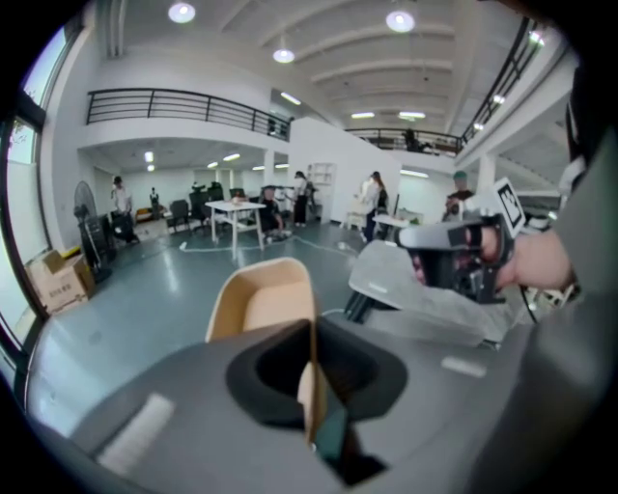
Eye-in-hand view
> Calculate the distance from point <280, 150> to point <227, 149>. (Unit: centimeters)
My estimate is 181.1 centimeters.
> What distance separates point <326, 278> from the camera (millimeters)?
The camera is 1700 millimeters from point <326, 278>.
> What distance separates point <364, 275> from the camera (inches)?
Close to 19.2 inches.
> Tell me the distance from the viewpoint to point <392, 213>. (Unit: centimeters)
The depth is 363.8 centimeters.
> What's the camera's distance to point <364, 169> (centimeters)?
It's about 362.3 centimeters away.
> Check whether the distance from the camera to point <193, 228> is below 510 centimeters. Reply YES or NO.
YES.
